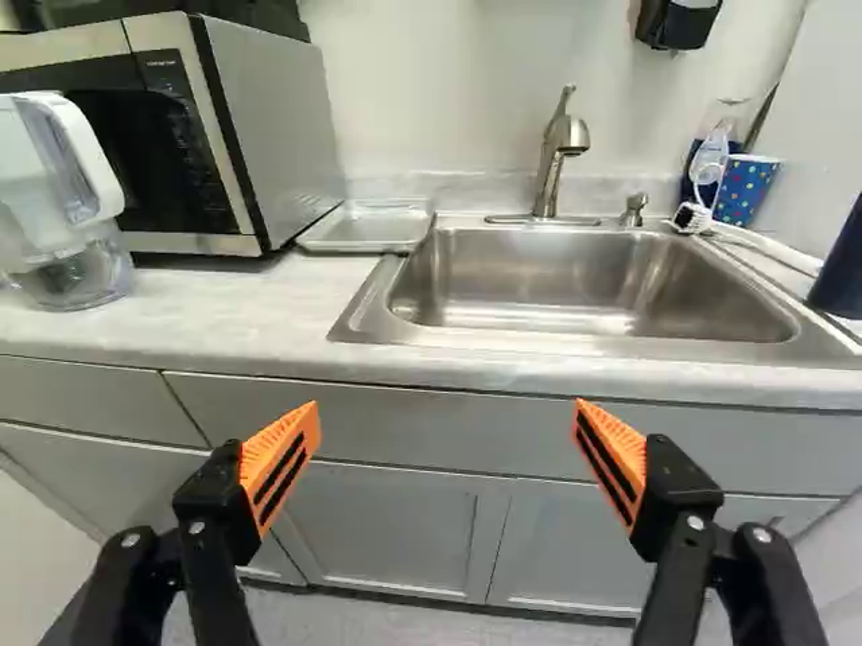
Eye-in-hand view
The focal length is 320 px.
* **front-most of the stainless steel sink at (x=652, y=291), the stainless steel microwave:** stainless steel microwave
